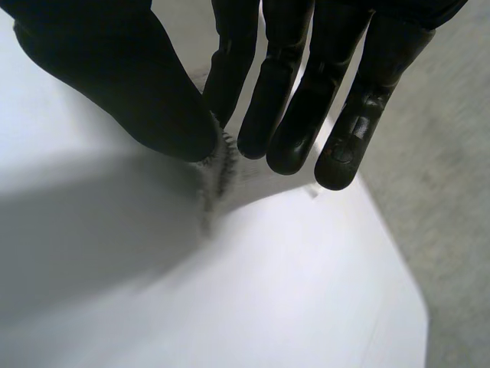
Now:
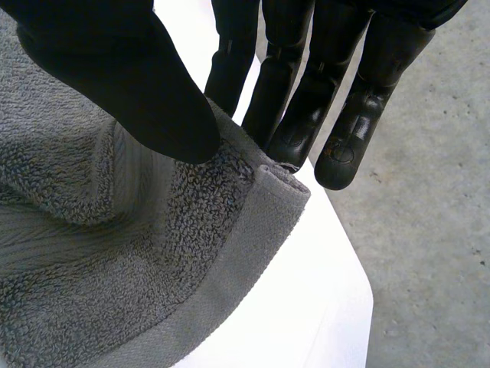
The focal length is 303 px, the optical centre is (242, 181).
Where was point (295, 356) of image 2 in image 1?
out of view
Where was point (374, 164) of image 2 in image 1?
[428, 166]
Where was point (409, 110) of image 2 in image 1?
[469, 107]
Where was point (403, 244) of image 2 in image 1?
[463, 256]
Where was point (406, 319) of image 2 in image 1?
[469, 343]
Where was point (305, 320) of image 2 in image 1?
[352, 334]
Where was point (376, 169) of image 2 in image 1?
[429, 172]
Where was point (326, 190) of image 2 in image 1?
[372, 195]
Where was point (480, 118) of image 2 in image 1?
out of view
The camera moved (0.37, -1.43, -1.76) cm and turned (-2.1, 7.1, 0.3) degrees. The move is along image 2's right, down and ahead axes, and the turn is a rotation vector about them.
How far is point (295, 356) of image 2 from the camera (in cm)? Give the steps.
Same point in image 1: out of view, so can't triangulate
Estimated depth: about 32.7 cm
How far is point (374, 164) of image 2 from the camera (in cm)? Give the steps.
Same point in image 1: (428, 166)
Lens distortion: small
Corrected for the turn = (428, 166) rotated by (2.1, -7.1, -0.3) degrees = (380, 155)
Disparity in y = 155 - 164 = -9 px, too small to triangulate
Estimated depth: about 61.1 cm
